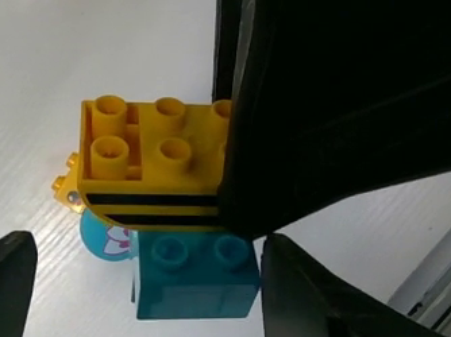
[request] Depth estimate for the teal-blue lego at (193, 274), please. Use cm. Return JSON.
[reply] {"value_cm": 13}
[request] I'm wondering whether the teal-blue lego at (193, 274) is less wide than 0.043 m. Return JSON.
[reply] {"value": true}
